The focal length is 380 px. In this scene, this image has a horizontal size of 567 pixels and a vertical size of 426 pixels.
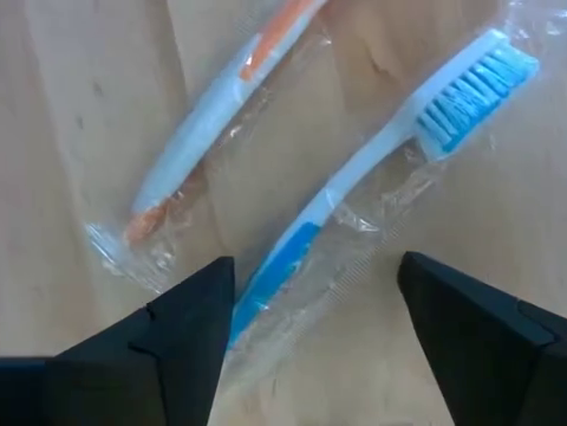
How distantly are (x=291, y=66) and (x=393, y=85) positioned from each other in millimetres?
25

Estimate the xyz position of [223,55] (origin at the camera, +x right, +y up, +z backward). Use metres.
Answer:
(-0.014, 0.038, -0.093)

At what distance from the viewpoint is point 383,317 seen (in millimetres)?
99

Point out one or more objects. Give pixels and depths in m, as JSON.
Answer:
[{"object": "wrapped orange toothbrush", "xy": [212, 113], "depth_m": 0.092}, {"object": "wrapped blue toothbrush", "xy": [390, 154], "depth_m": 0.091}]

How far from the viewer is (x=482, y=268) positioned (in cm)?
9.2

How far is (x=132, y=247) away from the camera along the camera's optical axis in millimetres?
105

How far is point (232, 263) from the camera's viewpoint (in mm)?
100

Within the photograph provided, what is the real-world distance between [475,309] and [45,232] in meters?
0.11

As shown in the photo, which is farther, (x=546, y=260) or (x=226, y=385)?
(x=226, y=385)

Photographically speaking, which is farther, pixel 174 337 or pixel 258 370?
pixel 258 370

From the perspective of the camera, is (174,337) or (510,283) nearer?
(174,337)

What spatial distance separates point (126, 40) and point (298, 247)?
0.220 feet

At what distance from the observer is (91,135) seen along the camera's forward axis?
10.1 cm

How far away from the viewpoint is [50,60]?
100 mm

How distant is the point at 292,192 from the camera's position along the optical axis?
0.10 meters

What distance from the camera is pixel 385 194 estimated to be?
0.09 meters

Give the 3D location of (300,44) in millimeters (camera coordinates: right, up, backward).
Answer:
(4, 40, -90)

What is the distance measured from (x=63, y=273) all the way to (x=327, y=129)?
84 mm
